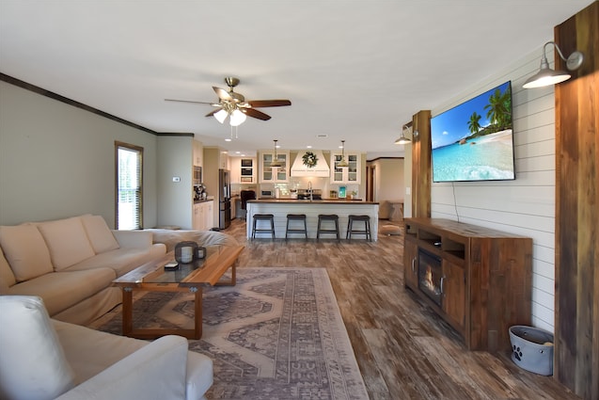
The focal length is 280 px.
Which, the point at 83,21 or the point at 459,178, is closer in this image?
the point at 83,21

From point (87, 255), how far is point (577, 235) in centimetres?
454

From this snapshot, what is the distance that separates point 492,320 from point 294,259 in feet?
10.6

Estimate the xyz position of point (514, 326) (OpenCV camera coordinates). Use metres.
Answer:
(1.72, 1.00, 2.26)

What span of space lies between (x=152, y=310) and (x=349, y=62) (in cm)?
312

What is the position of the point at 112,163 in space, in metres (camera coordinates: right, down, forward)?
(-3.18, -0.62, 4.83)

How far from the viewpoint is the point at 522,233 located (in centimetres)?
238

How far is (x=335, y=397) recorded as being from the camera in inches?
68.3

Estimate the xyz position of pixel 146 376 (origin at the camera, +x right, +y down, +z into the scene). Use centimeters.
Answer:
(-59, 68, 109)

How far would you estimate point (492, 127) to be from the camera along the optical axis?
255 cm

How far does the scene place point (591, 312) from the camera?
68.2 inches

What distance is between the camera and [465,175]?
9.65 ft

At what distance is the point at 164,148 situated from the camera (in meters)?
6.37

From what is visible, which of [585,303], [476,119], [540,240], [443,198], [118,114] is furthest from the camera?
[118,114]

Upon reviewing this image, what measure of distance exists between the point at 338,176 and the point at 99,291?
7217 mm

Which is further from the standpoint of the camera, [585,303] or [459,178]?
[459,178]

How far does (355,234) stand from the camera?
23.0ft

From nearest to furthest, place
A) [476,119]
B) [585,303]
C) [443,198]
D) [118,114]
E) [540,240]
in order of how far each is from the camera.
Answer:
[585,303]
[540,240]
[476,119]
[443,198]
[118,114]

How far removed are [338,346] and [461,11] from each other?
257 cm

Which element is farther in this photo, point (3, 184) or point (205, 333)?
point (3, 184)

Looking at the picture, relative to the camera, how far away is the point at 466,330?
2299 mm

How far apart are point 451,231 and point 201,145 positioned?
649cm

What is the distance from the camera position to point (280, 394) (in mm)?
1757
